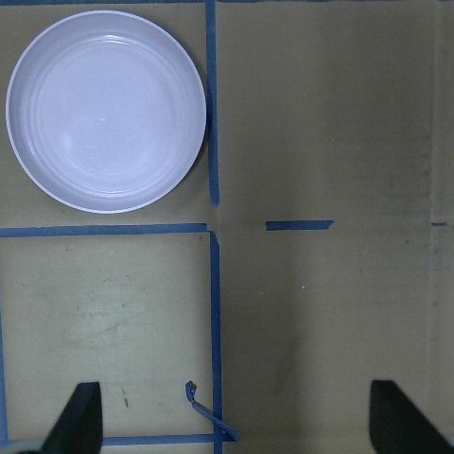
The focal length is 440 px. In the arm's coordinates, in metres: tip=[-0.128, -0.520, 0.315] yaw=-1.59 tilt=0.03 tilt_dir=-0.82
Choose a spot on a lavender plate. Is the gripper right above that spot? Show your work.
Lavender plate: pixel (107, 112)
Spot straight below the gripper: (208, 256)
Gap right in the picture ~ -0.106 m
Gap up in the picture ~ 0.156 m
Picture right, in the arm's axes = (cos(yaw), sin(yaw)) = (cos(-1.59), sin(-1.59)) = (-0.019, -1.000)
Picture up, in the arm's axes = (-sin(yaw), cos(yaw)) = (1.000, -0.019)
Move = gap right * picture right + gap up * picture up = -0.106 * (-0.019, -1.000) + 0.156 * (1.000, -0.019) = (0.158, 0.103) m
Target = tip + move = (-0.128, -0.520) + (0.158, 0.103) = (0.030, -0.417) m
Length of the move = sqrt(0.158**2 + 0.103**2) = 0.189 m
Lined up (within 0.02 m)? 0.189 >= 0.02, so no
